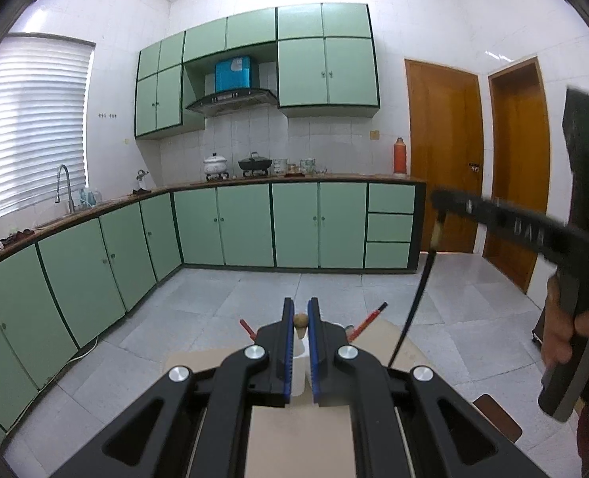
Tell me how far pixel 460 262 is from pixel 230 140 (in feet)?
8.750

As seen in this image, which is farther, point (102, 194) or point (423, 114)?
point (423, 114)

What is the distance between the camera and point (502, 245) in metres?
1.902

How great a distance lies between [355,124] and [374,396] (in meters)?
2.402

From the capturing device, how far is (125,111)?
1.766 metres

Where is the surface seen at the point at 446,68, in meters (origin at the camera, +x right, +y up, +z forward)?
(1.566, 1.805, 1.696)

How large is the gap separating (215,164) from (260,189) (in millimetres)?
584

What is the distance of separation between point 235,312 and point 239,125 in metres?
1.801

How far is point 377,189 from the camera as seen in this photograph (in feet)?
5.654

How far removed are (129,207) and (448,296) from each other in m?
2.431

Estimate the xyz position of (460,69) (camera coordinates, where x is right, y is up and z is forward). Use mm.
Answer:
(1740, 1836, 1646)

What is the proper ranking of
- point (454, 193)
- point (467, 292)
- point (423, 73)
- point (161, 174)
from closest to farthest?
point (454, 193) < point (467, 292) < point (423, 73) < point (161, 174)

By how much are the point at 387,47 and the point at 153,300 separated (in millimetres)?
3153

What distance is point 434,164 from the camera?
207.1 centimetres

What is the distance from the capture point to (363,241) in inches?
73.64

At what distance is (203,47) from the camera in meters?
1.607

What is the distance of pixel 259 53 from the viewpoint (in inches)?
68.87

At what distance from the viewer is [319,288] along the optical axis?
179.5 cm

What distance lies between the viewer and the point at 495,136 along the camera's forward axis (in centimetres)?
171.7

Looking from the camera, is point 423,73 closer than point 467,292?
No

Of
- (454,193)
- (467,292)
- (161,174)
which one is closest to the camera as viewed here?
(454,193)

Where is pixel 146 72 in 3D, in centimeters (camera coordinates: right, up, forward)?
(-154.8, 174.1, 173.1)
